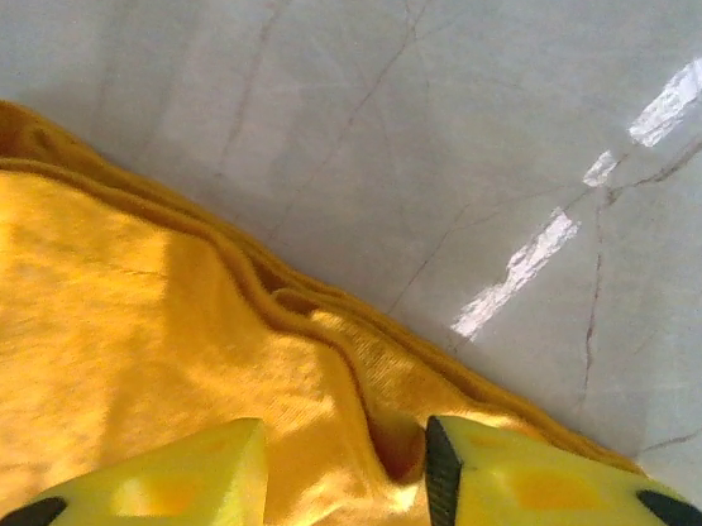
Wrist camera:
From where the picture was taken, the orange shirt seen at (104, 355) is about 11 cm away.
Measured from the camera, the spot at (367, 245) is 11 cm away.
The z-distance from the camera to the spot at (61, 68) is 9 cm.
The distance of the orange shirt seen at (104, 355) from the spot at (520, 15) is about 11 cm.
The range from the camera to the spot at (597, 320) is 11 cm.
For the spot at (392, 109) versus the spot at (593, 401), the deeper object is the spot at (593, 401).
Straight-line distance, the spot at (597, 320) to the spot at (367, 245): 5 cm.
